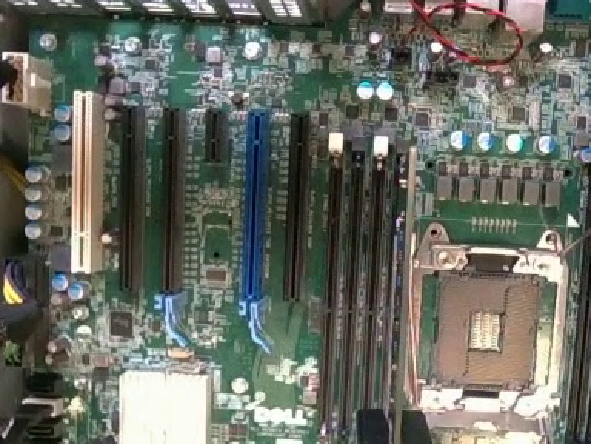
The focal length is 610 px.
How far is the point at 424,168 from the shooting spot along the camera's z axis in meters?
0.292

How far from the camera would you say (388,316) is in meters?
0.294

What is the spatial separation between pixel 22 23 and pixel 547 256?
0.279m

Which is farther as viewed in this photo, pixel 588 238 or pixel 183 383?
pixel 183 383

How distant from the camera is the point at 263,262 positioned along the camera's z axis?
30.2cm

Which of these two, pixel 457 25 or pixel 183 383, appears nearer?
pixel 457 25

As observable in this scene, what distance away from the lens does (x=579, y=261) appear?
0.935 feet

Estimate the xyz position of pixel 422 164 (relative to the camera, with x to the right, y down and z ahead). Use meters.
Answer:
(0.062, -0.028, 0.292)

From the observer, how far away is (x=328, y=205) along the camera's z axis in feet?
0.963

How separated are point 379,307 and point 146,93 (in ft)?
0.506

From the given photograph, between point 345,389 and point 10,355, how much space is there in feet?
0.515

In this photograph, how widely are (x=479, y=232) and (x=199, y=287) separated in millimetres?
141

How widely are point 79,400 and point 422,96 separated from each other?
0.231m

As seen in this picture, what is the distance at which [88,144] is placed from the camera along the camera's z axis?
294 millimetres

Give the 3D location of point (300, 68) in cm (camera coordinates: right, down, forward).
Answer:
(0.3, -7.3, 29.7)

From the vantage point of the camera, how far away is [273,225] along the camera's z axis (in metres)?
0.301

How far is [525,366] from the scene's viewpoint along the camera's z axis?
288 mm

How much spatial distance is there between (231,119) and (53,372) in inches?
6.21

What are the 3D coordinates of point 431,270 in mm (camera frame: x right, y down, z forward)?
(67, 24, 291)

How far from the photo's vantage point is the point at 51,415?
30.6cm
